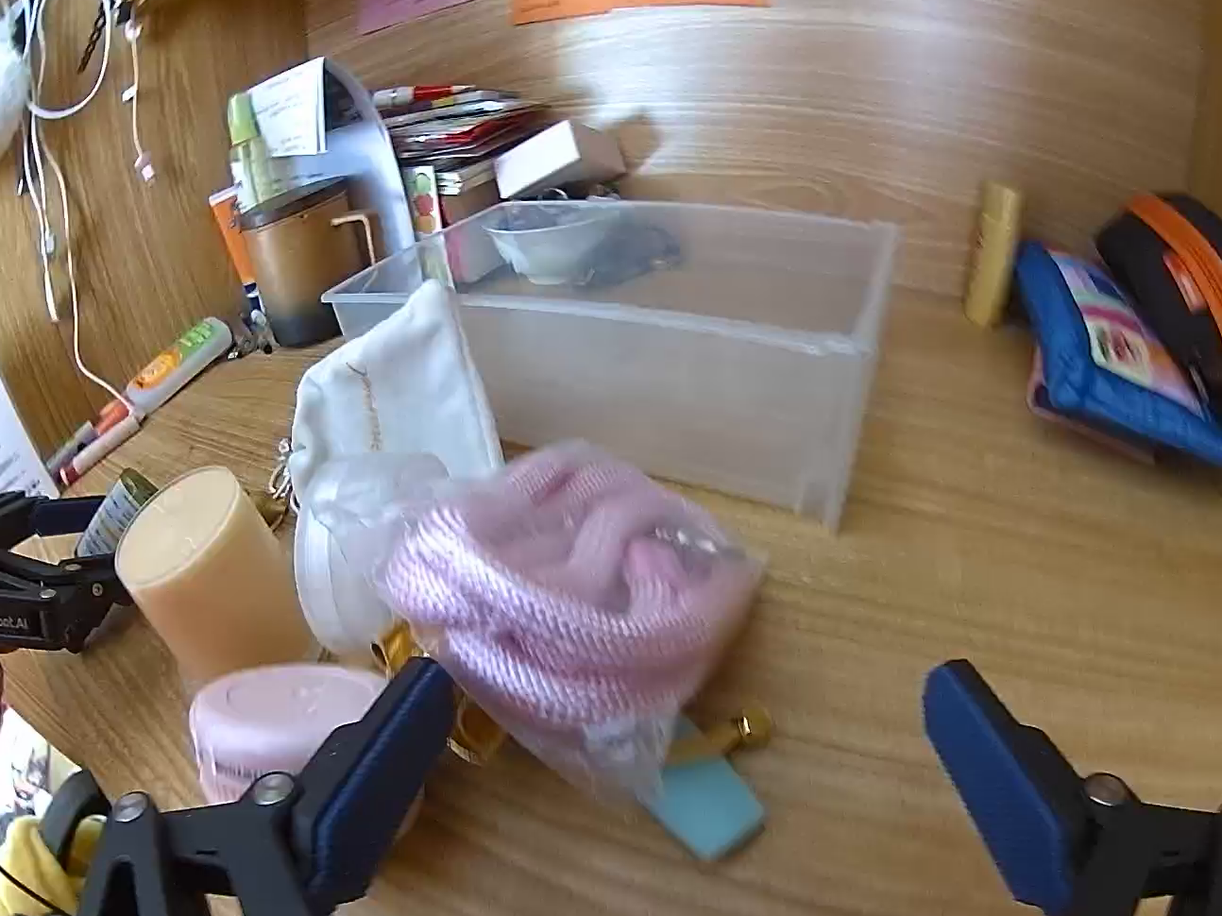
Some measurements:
Straight-line distance, the blue pouch at (1119,360) to the bagged pink cloth at (572,595): 261 millimetres.
The bagged pink cloth has a width of 80 millimetres.
The distance between the camera and the blue pouch comes out to 214 millimetres.
Measured from the camera, the bagged pink cloth is 124 millimetres away.
